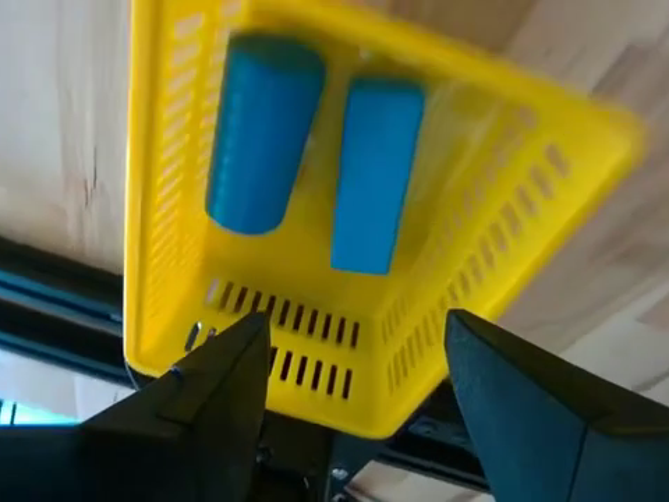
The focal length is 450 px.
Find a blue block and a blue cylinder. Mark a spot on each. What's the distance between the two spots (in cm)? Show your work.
Blue block: pixel (385, 99), depth: about 13.6 cm
Blue cylinder: pixel (273, 77), depth: about 12.6 cm
Gap across the image: about 3.3 cm
Depth gap = 13.6 - 12.6 = 1.0 cm
Total distance = sqrt(gap across the image^2 + depth gap^2) = sqrt(3.3^2 + 1.0^2) = 3.4 cm
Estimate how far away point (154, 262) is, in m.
0.155
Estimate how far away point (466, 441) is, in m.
0.243
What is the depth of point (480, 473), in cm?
27.8
